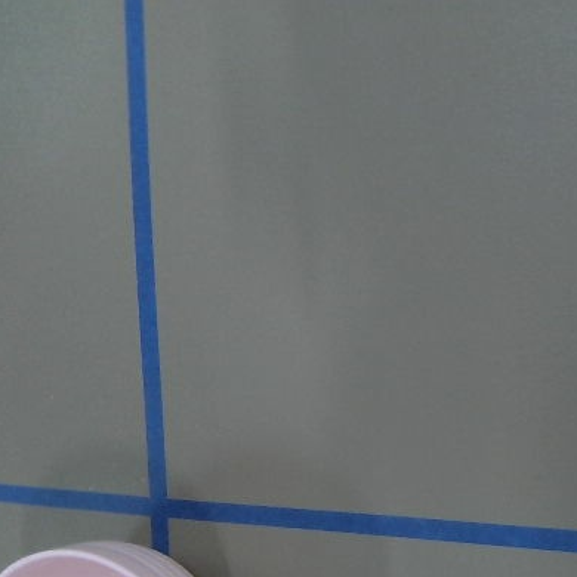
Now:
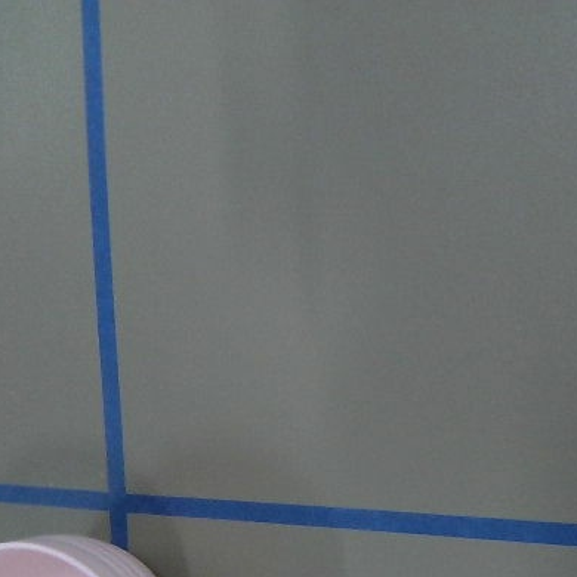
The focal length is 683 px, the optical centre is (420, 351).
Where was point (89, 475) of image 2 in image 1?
[130, 480]
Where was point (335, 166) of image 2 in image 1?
[383, 169]
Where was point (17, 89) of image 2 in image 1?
[56, 89]
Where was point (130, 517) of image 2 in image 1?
[171, 521]
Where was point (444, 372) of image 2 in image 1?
[494, 379]
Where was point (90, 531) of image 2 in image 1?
[132, 536]
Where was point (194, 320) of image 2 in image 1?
[238, 324]
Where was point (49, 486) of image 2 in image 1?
[90, 489]
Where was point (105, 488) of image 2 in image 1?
[147, 493]
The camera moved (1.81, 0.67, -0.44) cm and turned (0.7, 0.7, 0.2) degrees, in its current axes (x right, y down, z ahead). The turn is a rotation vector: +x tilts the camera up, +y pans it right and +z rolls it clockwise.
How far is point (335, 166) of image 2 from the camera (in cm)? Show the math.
Same point in image 1: (383, 169)
Lens distortion: small
With the camera's turn undone = (383, 169) rotated by (-0.7, -0.7, -0.2) degrees = (374, 178)
Disparity in x = 374 − 335 = 39 px
Pixels from centre = 374 − 420 = -46 px
Depth = (focal length × move right − pixels from centre × move ahead) / disparity = (683 × 1.81 − (-46) × (-0.44)) / 39 = (1236.23 − 20.24) / 39 = 1215.99 / 39 = 31.2 cm
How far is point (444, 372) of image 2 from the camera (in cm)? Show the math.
Same point in image 1: (494, 379)
Lens distortion: small
With the camera's turn undone = (494, 379) rotated by (-0.7, -0.7, -0.2) degrees = (486, 387)
Disparity in x = 486 − 444 = 42 px
Pixels from centre = 486 − 420 = 66 px
Depth = (focal length × move right − pixels from centre × move ahead) / disparity = (683 × 1.81 − 66 × (-0.44)) / 42 = (1236.23 − (-29.04)) / 42 = 1265.27 / 42 = 30.1 cm
